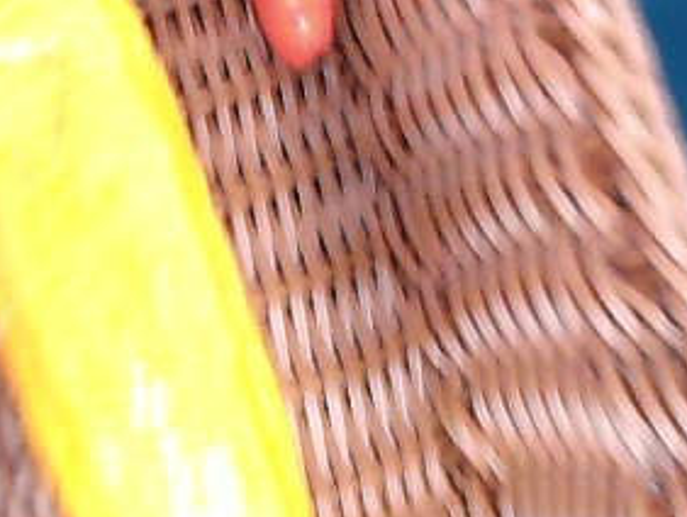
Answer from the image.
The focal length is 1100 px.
please estimate depth for the corn at (x=113, y=337)
Round it.
Answer:
Approx. 19 cm
So how far away from us is pixel (x=264, y=115) in this picture? Round it.
Answer:
Approx. 25 cm
How far is pixel (x=220, y=510) from where the picture was taken? Round it.
Answer:
Approx. 18 cm
What distance is there between the corn at (x=113, y=337) and pixel (x=198, y=440)? Round it.
Answer:
Approx. 2 cm
Is pixel (x=393, y=115) or is pixel (x=198, y=440) the farther one from the camera?
Answer:
Pixel (x=393, y=115)
